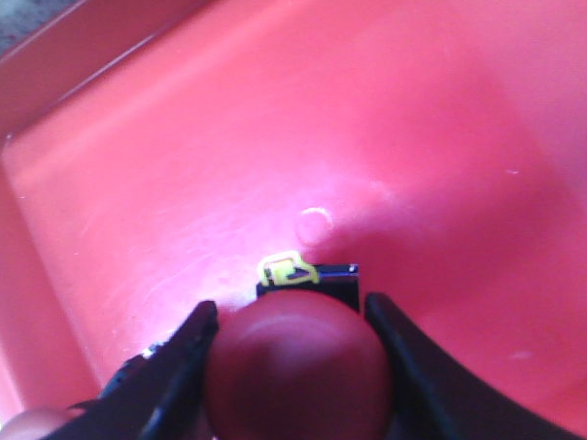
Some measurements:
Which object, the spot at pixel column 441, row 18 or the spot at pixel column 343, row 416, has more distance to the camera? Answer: the spot at pixel column 441, row 18
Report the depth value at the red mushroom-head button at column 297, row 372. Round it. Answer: 0.09 m
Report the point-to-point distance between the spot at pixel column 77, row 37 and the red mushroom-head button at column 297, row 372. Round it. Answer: 0.16 m
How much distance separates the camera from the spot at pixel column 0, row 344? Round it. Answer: 0.19 m
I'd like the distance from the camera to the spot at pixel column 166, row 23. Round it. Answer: 0.20 m
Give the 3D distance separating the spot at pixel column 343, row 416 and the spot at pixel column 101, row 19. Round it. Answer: 0.17 m
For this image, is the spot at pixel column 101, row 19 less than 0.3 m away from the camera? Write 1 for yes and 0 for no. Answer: 1
